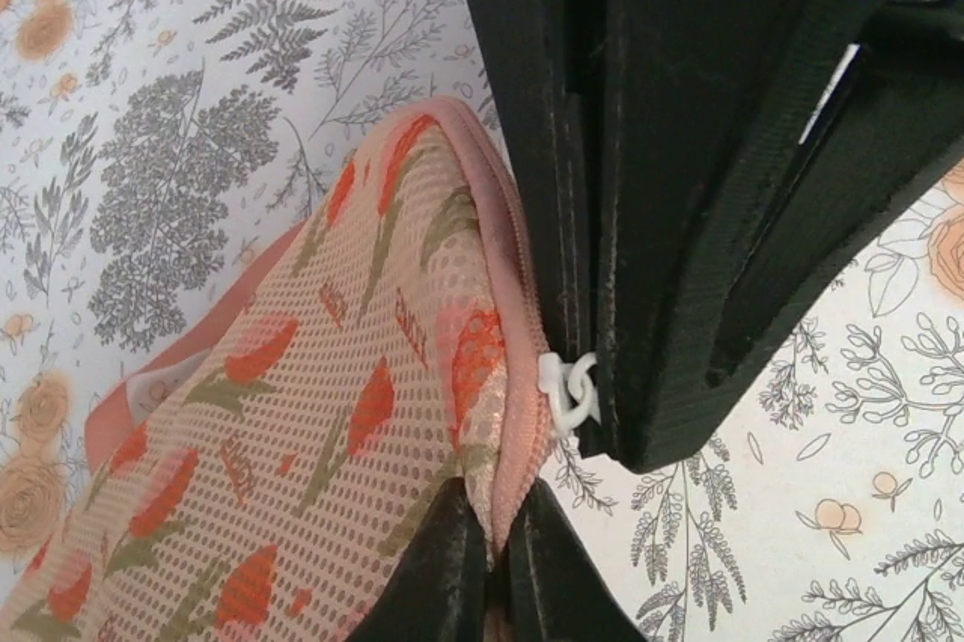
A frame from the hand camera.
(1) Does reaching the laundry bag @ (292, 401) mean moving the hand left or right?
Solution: left
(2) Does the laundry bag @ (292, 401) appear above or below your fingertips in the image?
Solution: above
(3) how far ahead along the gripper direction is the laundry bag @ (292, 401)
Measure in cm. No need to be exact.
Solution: 6
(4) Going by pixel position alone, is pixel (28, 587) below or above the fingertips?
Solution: below
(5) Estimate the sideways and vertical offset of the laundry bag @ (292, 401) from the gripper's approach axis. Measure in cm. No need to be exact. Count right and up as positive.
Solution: (-5, -2)
